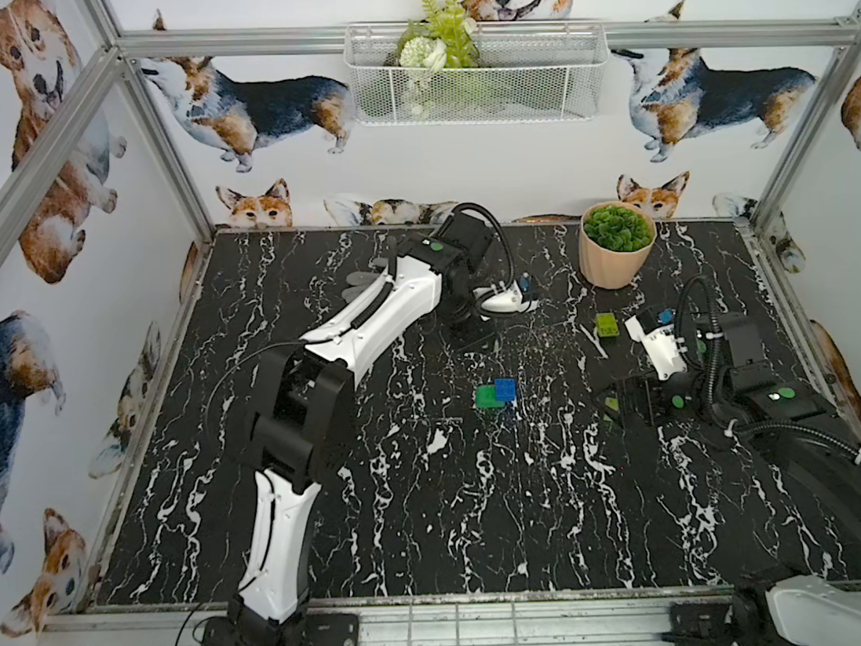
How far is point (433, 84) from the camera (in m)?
0.876
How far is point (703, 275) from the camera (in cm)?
116.4
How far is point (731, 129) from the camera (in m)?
1.118
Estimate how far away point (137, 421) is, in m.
1.014
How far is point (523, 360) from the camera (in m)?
1.033
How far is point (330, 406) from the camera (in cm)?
52.4
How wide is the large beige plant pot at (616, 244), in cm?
13.6
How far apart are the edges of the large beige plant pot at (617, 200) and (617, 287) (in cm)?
16.5
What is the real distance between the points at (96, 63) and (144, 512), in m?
0.688
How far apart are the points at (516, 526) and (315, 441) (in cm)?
43.7
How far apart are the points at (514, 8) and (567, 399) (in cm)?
64.6
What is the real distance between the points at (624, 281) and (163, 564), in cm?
88.1
